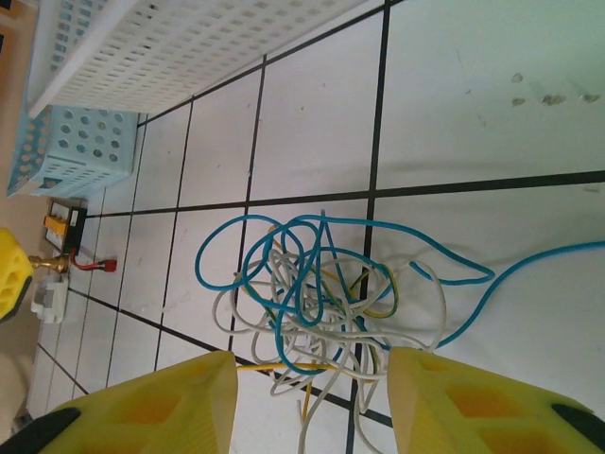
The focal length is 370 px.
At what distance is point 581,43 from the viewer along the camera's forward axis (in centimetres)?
12.9

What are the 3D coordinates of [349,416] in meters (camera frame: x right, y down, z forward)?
(0.022, 0.086, 0.172)

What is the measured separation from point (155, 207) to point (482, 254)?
297mm

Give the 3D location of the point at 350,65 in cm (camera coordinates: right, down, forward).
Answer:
(2.6, -9.0, 20.3)

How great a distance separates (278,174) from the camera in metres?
0.233

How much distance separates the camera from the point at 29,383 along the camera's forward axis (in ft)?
2.095

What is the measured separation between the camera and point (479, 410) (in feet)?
0.232

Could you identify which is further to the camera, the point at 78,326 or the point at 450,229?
the point at 78,326

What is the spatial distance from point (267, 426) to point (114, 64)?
237mm

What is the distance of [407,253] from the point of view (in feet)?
0.537

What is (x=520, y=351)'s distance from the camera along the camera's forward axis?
0.128 meters

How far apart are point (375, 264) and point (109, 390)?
11.9 centimetres

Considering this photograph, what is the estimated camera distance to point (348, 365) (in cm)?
17.5

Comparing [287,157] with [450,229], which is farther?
[287,157]

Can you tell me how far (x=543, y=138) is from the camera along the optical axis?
5.23 inches

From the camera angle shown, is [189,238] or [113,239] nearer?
[189,238]

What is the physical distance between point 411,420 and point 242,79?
26.2 centimetres

